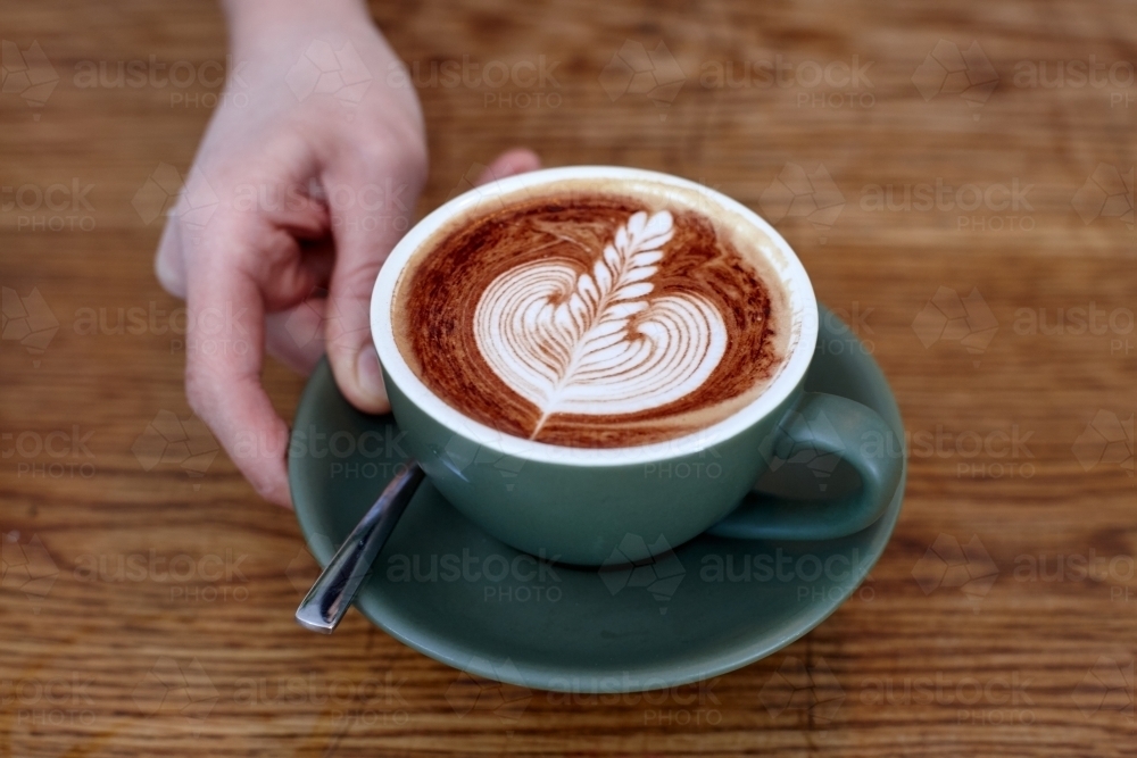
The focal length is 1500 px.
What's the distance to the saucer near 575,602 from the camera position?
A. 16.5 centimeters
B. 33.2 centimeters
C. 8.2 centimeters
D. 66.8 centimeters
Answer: B. 33.2 centimeters
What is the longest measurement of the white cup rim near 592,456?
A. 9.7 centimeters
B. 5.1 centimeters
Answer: A. 9.7 centimeters
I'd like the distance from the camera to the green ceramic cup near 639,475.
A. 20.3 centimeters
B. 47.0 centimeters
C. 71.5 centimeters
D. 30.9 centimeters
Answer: D. 30.9 centimeters
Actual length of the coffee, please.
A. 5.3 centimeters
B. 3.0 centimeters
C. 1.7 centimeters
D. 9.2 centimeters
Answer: D. 9.2 centimeters
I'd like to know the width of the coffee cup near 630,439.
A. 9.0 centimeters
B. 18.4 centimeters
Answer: A. 9.0 centimeters
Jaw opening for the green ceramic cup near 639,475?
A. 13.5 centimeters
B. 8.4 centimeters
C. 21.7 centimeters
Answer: B. 8.4 centimeters
